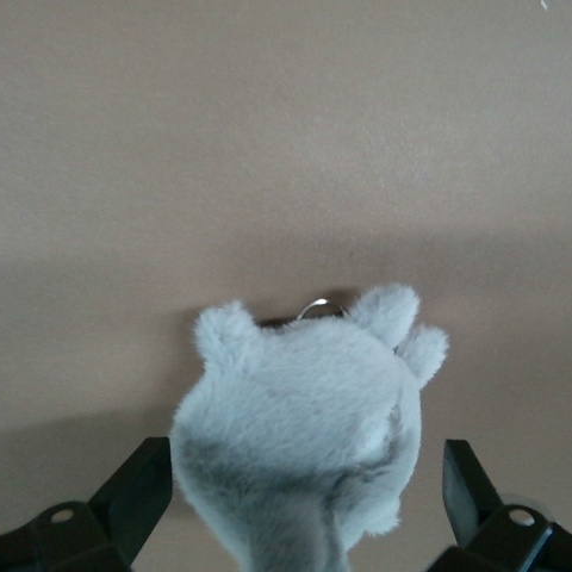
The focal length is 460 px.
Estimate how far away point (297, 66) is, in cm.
18.2
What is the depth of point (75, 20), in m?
0.159
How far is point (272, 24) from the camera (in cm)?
17.7
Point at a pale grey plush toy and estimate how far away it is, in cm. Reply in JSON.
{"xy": [297, 429], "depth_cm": 14.2}
